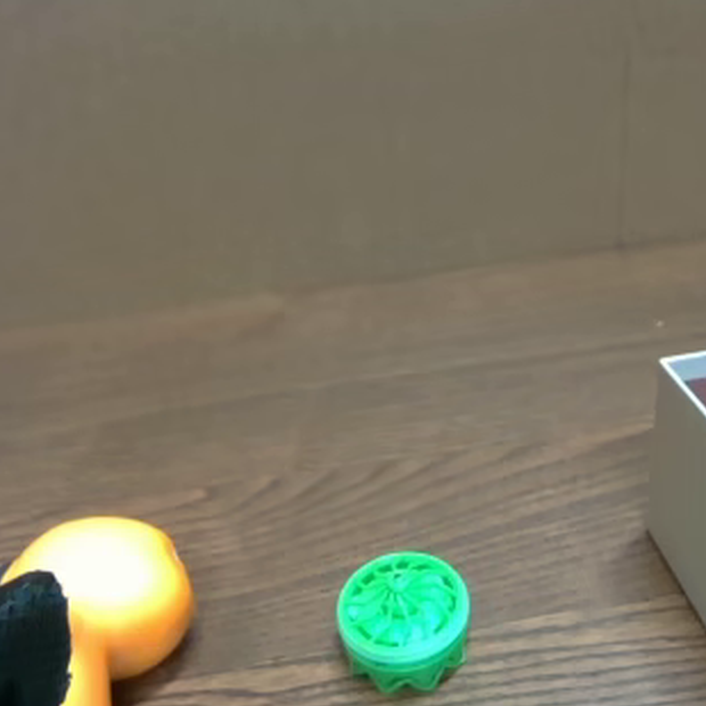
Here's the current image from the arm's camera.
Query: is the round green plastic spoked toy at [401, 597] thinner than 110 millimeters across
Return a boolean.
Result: True
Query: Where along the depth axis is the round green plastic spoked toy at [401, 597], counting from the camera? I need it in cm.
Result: 28.7 centimeters.
